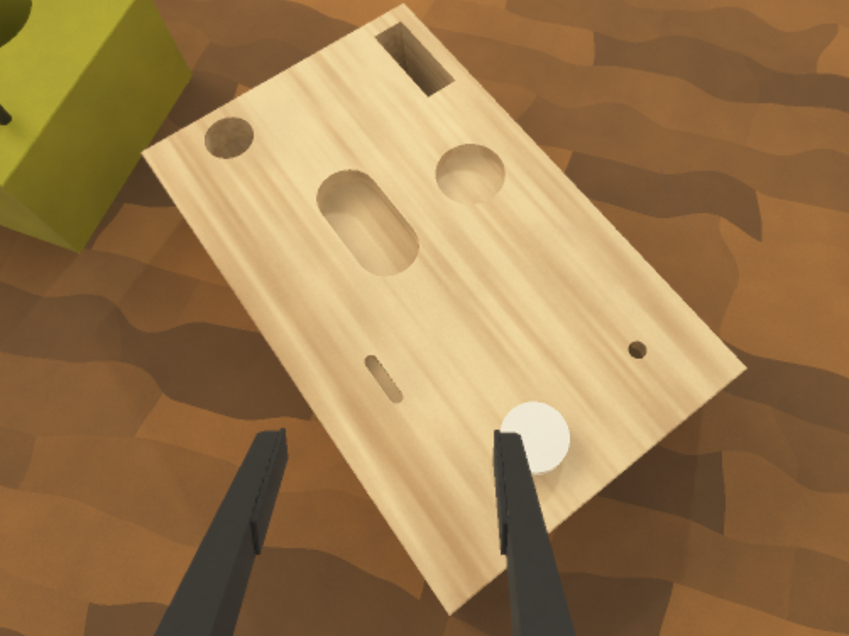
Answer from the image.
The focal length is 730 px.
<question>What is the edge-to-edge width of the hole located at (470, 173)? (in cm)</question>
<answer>2.6</answer>
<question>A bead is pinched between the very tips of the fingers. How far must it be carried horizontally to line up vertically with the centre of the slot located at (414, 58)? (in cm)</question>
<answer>16.7</answer>
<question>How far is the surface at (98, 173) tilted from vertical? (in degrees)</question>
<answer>0</answer>
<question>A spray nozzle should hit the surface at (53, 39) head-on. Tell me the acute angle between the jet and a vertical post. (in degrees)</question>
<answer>0</answer>
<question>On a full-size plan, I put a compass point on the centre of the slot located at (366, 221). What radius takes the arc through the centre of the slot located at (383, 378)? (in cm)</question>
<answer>5.8</answer>
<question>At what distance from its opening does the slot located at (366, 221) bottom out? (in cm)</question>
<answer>1.1</answer>
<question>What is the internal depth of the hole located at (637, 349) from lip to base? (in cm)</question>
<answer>0.8</answer>
